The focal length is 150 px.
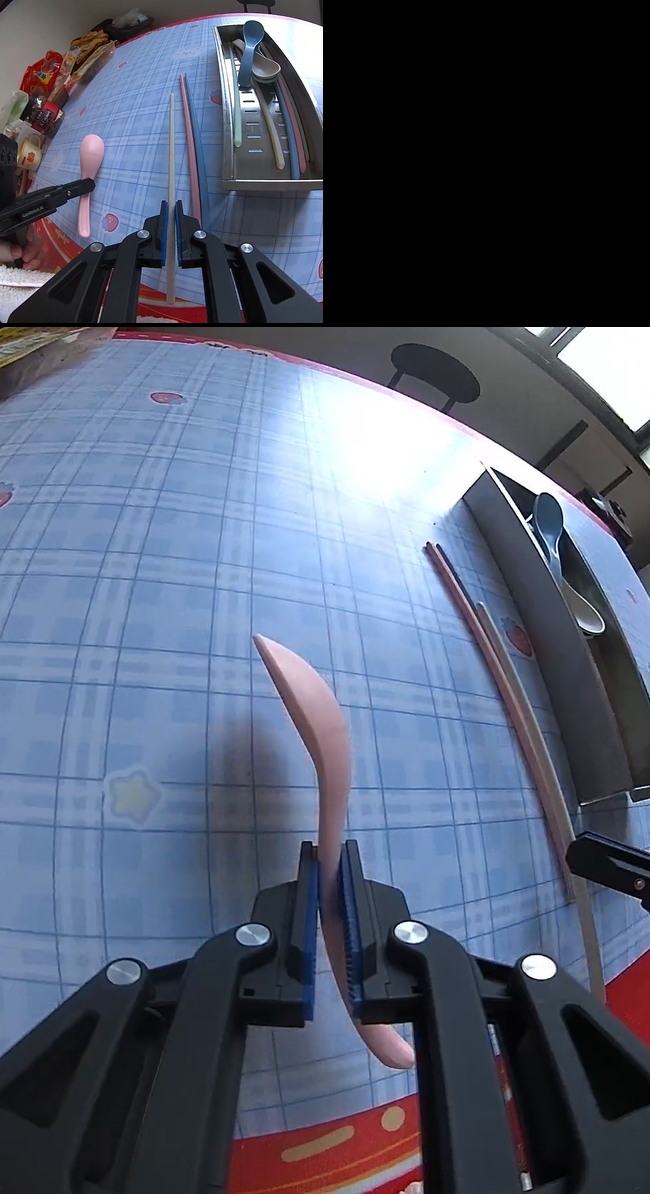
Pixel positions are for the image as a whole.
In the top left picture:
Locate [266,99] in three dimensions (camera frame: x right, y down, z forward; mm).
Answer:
(123, -75, 139)

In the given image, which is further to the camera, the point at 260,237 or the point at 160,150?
the point at 160,150

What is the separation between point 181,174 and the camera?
15.7 cm

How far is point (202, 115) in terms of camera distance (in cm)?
17.2

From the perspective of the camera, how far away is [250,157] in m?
0.129

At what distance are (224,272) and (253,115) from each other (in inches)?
6.07

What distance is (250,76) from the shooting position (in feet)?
0.477

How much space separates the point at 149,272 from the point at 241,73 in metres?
0.255

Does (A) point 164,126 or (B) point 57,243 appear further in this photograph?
(B) point 57,243

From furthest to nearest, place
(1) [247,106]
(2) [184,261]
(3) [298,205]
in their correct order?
1. (1) [247,106]
2. (3) [298,205]
3. (2) [184,261]

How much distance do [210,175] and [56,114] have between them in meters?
0.461

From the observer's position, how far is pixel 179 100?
0.197 meters

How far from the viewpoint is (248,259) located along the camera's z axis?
0.052m

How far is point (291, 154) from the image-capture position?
0.107 m

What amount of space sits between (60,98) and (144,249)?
1.900 feet

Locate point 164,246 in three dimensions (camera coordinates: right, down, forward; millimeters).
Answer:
(1, 46, 74)

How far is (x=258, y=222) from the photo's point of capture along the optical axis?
0.106m

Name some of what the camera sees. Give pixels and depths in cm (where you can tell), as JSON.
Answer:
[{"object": "pale grey chopstick", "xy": [171, 149], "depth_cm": 15.4}, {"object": "blue spoon", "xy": [250, 47], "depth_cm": 14.0}, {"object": "jar", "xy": [45, 119], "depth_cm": 33.9}, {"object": "blue chopstick", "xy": [198, 139], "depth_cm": 15.9}, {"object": "steel tray", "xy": [280, 185], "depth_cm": 7.7}, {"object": "mug", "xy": [30, 154]}]
